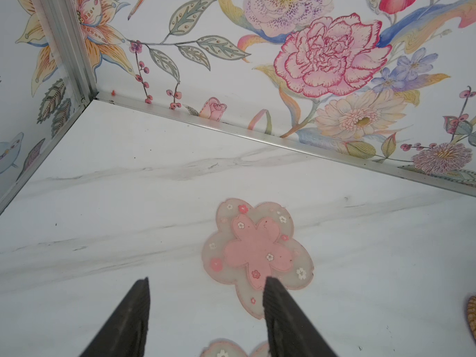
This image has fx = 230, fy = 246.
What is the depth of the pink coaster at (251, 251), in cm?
34.4
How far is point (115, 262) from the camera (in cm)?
30.0
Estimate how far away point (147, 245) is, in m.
0.317
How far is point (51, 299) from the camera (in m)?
0.269
